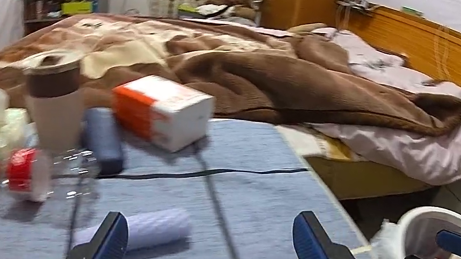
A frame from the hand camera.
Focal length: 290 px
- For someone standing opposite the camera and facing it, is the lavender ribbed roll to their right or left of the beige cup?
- Left
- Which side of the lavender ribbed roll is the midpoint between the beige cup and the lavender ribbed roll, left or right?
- Left
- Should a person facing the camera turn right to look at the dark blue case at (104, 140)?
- Yes
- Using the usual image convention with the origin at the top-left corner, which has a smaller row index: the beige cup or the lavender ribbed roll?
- The beige cup
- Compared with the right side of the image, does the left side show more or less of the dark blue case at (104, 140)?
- More
